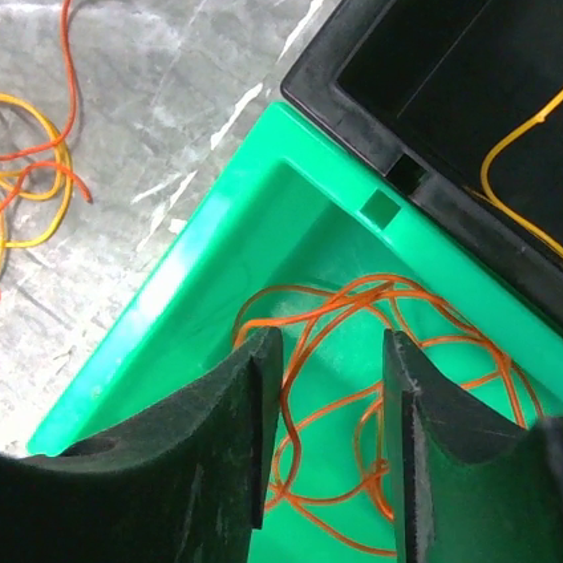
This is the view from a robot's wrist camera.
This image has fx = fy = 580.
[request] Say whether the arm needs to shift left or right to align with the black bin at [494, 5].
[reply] right
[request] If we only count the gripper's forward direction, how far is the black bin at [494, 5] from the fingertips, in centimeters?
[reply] 10.4cm
